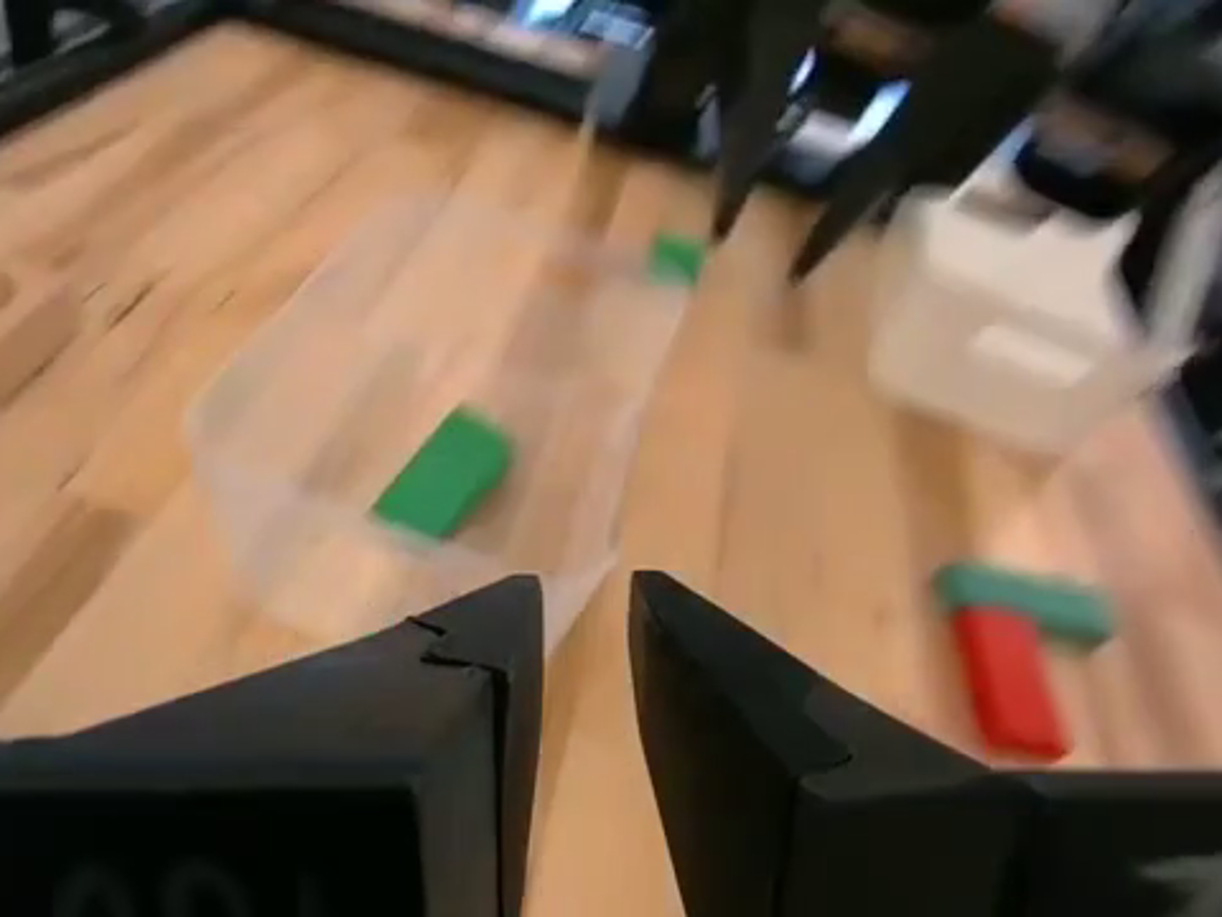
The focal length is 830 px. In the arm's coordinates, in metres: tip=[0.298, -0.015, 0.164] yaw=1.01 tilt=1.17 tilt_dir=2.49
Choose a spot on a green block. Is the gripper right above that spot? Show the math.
Green block: at (454, 472)
Going straight down, the gripper lands: below the picture
Offset right in the picture ≈ -0.002 m
Offset up in the picture ≈ 0.177 m
Picture right, in the arm's axes = (cos(yaw), sin(yaw)) = (cos(1.01), sin(1.01)) = (0.532, 0.847)
Picture up, in the arm's axes = (-sin(yaw), cos(yaw)) = (-0.847, 0.532)
Move = offset right × picture right + offset up × picture up = -0.002 × (0.532, 0.847) + 0.177 × (-0.847, 0.532) = (-0.151, 0.092) m
Target = tip + move = (0.298, -0.015) + (-0.151, 0.092) = (0.147, 0.077) m
Distance to move = √((-0.151)² + 0.092²) = 0.177 m
Lined up (within 0.02 m)? 0.177 ≥ 0.02, so no
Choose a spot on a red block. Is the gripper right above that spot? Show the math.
Red block: at (1001, 650)
Going straight down, the gripper lands: below the picture
Offset right in the picture ≈ 0.236 m
Offset up in the picture ≈ 0.130 m
Picture right, in the arm's axes = (cos(yaw), sin(yaw)) = (cos(1.01), sin(1.01)) = (0.532, 0.847)
Picture up, in the arm's axes = (-sin(yaw), cos(yaw)) = (-0.847, 0.532)
Move = offset right × picture right + offset up × picture up = 0.236 × (0.532, 0.847) + 0.130 × (-0.847, 0.532) = (0.015, 0.269) m
Target = tip + move = (0.298, -0.015) + (0.015, 0.269) = (0.313, 0.254) m
Distance to move = √(0.015² + 0.269²) = 0.269 m
Lined up (within 0.02 m)? 0.269 ≥ 0.02, so no
